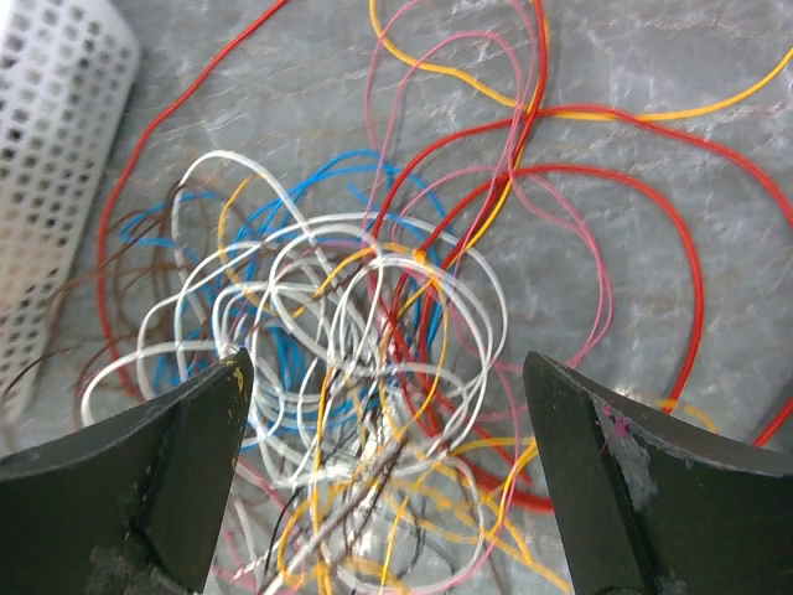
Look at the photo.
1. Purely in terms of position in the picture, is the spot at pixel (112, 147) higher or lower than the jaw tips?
higher
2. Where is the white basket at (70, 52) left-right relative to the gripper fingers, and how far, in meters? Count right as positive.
-0.174
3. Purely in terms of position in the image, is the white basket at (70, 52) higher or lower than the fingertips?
higher
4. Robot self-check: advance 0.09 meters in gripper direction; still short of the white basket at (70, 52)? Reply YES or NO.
YES
